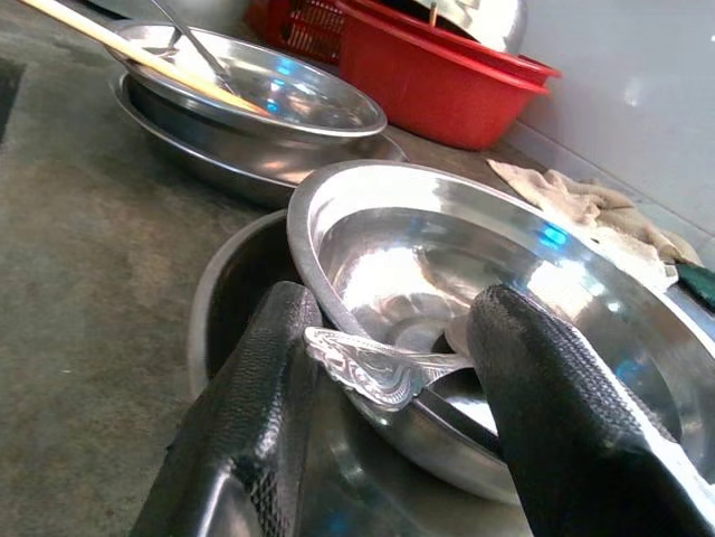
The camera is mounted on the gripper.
Distance, the spot at [283, 72] to the spot at [186, 57]? Report lengths in inches.
2.4 inches

How far does the spot at [364, 386] sit from the spot at [668, 310]? Report lengths in inches.
6.2 inches

What's the depth to the spot at [364, 386]? Report lengths in inches.
3.2 inches

Report the depth value at the spot at [123, 481]. Report lengths in inches.
4.2 inches

What is the direct line distance between the spot at [330, 94] and the spot at [438, 257]? Report lengths in inches.
5.9 inches

Which is farther away in this picture, the spot at [438, 257] or the spot at [330, 94]?
The spot at [330, 94]

How far is the spot at [283, 72] from me, looking through this camera? Report lengths in inches.
11.9 inches

Give me the depth of the spot at [668, 310]. Report lengths in inches.
7.1 inches

